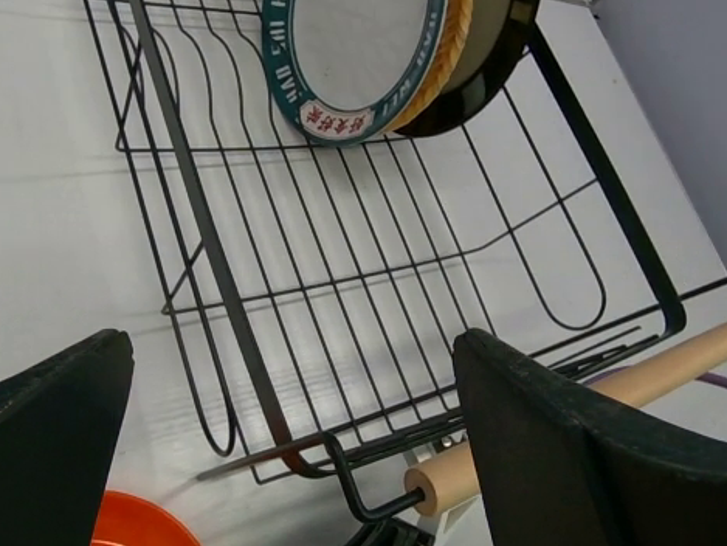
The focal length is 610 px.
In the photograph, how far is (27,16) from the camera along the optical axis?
1.361 feet

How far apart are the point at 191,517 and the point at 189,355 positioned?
0.097m

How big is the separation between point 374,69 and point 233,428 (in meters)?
0.270

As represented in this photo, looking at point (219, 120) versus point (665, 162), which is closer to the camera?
point (219, 120)

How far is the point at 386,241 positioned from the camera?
50.8cm

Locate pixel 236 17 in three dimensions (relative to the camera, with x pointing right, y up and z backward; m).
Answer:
(-0.112, 0.223, -0.520)

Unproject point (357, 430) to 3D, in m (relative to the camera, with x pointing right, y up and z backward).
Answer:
(-0.005, -0.108, -0.419)

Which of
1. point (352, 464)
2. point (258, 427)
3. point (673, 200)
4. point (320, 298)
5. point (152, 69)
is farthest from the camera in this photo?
point (673, 200)

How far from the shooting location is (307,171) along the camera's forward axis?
0.495 metres

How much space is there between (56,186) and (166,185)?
0.073 meters

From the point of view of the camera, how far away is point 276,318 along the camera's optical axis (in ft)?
1.399

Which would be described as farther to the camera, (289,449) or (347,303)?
(347,303)

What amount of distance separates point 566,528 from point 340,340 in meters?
0.363

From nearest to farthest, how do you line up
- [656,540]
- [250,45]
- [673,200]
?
[656,540] < [250,45] < [673,200]

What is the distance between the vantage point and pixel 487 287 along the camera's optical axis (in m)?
0.549

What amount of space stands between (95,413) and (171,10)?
1.491 ft

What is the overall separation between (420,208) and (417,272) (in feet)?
0.217

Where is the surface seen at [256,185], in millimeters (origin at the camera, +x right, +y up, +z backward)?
(-83, 67, -463)

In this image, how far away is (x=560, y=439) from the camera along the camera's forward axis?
0.089 meters

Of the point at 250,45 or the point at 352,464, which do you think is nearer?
the point at 352,464

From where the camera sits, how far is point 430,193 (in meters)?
0.558

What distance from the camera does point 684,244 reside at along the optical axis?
0.749 metres

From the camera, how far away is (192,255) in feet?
1.335
